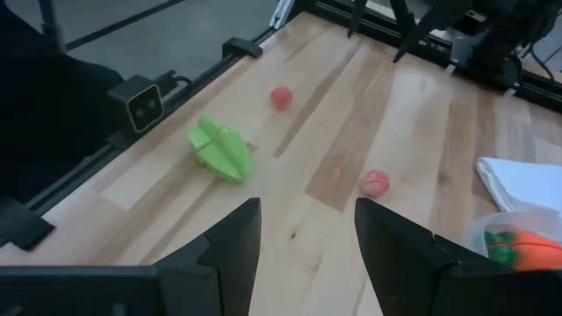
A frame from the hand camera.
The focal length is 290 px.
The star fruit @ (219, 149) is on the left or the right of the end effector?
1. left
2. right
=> 1
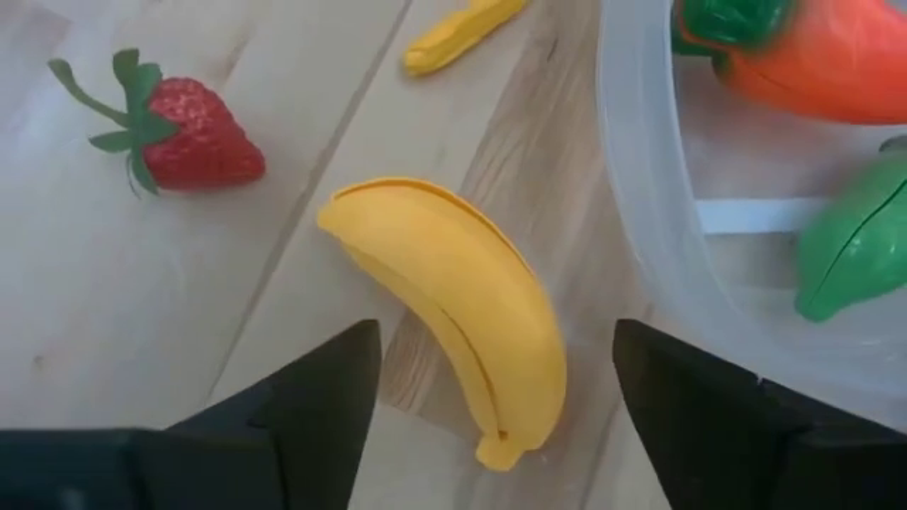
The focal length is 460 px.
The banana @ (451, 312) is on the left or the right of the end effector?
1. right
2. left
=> 2
